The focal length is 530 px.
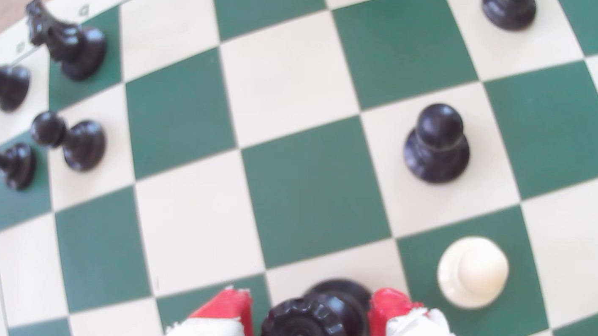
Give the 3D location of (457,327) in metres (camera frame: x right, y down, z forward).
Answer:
(0.043, 0.043, 0.132)

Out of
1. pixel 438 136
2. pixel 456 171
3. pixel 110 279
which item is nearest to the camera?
pixel 438 136

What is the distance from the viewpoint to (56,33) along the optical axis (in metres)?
0.160

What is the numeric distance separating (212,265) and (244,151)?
36 millimetres

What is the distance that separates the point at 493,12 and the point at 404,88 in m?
0.039

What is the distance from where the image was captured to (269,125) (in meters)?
0.158

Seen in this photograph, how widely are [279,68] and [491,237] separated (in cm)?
8.2

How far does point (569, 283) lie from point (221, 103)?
0.390ft

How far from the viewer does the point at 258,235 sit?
0.494ft

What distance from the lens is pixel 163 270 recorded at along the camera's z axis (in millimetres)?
155

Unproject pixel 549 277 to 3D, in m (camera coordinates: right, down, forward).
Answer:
(0.069, 0.030, 0.129)

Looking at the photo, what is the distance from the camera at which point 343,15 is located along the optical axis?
0.161 m

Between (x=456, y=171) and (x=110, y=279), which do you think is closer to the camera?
(x=456, y=171)

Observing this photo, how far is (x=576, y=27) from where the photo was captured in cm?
14.3

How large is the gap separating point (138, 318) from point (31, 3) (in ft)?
0.380

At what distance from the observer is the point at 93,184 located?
16.8cm

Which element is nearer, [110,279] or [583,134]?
[583,134]

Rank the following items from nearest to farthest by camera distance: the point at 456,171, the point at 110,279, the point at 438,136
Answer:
the point at 438,136 < the point at 456,171 < the point at 110,279

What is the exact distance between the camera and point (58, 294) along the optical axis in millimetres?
163

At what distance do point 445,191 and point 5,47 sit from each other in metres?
0.201

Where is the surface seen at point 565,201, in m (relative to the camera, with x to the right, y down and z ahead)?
(0.076, 0.009, 0.132)

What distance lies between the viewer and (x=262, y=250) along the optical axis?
0.490 ft
